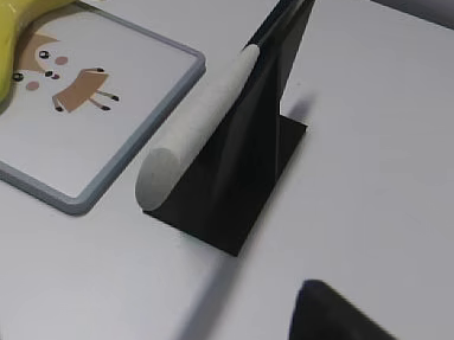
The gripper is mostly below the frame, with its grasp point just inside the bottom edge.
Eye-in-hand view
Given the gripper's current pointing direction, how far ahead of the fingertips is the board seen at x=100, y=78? 42.2 centimetres
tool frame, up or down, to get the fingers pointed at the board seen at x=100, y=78 down
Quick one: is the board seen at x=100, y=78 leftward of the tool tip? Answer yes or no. yes
